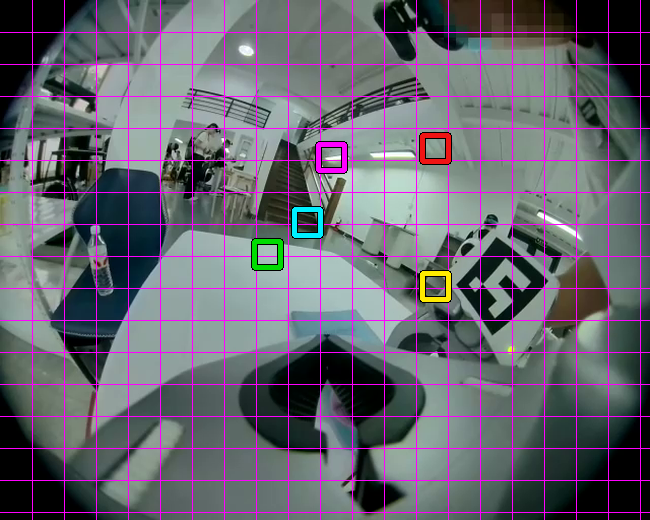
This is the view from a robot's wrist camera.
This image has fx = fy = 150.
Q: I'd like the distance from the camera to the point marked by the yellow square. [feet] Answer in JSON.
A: {"value_ft": 7.1}
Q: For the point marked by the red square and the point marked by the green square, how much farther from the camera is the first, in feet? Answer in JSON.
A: {"value_ft": 5.6}
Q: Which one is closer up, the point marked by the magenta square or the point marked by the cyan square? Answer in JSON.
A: {"value": "point marked by the cyan square"}
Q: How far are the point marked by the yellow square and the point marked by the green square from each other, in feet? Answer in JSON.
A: {"value_ft": 8.8}
